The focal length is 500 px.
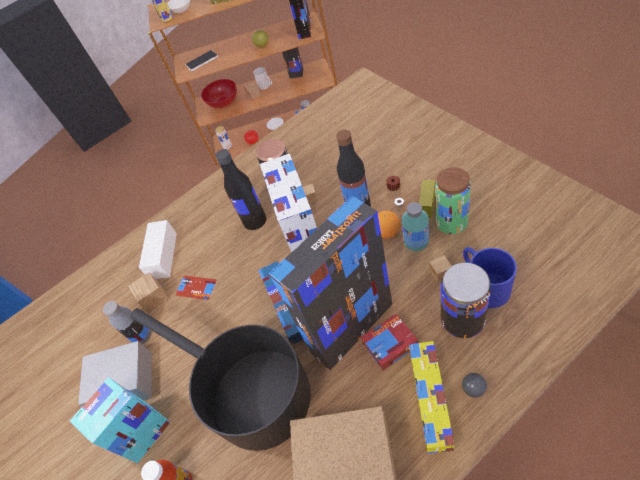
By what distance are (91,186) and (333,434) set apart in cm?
254.8

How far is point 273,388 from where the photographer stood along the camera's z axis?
38.14 inches

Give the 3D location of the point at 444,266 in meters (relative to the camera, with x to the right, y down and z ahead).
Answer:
(0.253, 0.054, 1.017)

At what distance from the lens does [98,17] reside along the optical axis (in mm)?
3224

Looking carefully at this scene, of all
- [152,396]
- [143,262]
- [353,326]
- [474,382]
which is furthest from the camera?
[143,262]

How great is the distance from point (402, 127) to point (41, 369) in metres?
1.038

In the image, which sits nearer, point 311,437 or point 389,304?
point 311,437

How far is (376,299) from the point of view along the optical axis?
37.59 inches

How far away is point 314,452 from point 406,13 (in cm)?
312.9

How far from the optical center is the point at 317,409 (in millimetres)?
933

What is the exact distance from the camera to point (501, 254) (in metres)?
0.956

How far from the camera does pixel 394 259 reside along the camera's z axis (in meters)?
1.089

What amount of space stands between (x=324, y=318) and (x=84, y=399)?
20.22 inches

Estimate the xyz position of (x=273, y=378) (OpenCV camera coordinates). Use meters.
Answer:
(-0.091, 0.272, 0.981)

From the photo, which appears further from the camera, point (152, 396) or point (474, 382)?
point (152, 396)

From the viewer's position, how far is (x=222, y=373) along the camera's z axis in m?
0.996

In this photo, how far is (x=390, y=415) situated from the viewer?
90.1 centimetres

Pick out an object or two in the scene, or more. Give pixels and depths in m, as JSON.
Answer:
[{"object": "card", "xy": [196, 287], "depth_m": 1.147}, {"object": "block", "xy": [158, 249], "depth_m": 1.162}]
